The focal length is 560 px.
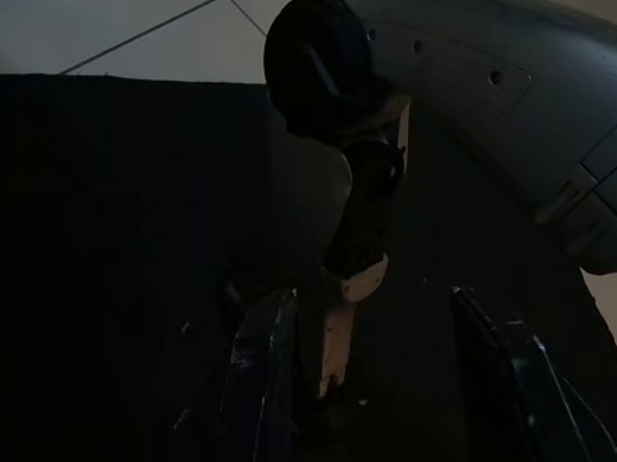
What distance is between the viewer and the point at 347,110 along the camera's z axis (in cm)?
32.0

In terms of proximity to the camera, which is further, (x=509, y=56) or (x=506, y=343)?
(x=509, y=56)

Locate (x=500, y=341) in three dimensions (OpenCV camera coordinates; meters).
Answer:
(0.030, 0.017, 0.084)

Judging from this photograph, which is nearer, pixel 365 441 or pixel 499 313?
pixel 499 313

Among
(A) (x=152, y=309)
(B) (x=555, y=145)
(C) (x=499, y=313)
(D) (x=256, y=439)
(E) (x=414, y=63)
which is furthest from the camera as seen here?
(A) (x=152, y=309)

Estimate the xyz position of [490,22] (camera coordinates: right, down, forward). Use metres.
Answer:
(0.083, -0.094, 0.249)

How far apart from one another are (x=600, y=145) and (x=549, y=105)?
0.093 ft

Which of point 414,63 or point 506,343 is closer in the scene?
point 506,343

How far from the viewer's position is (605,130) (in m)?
0.20

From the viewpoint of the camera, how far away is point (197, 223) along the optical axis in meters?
0.58

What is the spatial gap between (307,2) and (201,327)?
12.80 inches

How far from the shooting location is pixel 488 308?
0.306ft

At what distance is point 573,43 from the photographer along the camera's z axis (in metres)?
0.22

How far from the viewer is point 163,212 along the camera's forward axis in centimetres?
57.0

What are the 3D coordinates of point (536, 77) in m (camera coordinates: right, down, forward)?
(0.095, -0.064, 0.227)

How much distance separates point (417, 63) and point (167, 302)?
1.131ft

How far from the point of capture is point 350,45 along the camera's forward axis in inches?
12.05

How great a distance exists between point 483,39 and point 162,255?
1.270ft

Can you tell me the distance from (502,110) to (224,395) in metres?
0.21

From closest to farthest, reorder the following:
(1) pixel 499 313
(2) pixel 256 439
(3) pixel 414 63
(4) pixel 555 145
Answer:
1. (2) pixel 256 439
2. (1) pixel 499 313
3. (4) pixel 555 145
4. (3) pixel 414 63

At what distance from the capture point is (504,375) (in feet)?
0.26

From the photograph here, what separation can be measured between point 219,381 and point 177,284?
1.566 ft

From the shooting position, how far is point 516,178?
24.4 cm
